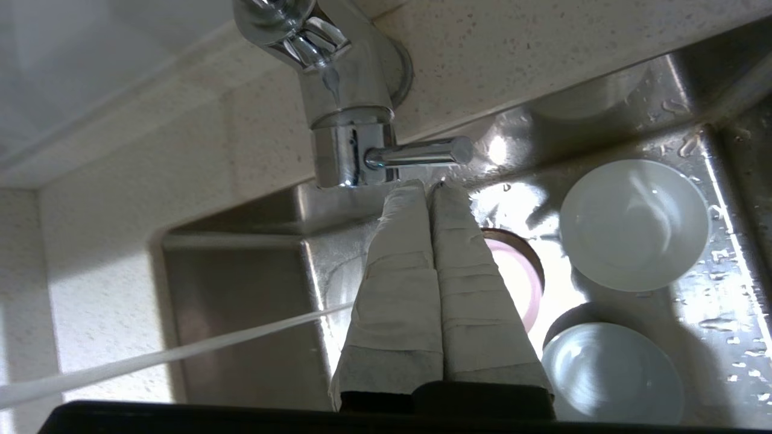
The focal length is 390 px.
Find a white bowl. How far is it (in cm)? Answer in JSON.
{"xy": [634, 211], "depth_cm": 37.8}
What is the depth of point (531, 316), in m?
0.425
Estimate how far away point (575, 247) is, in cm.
40.5
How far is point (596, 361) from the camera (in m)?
0.396
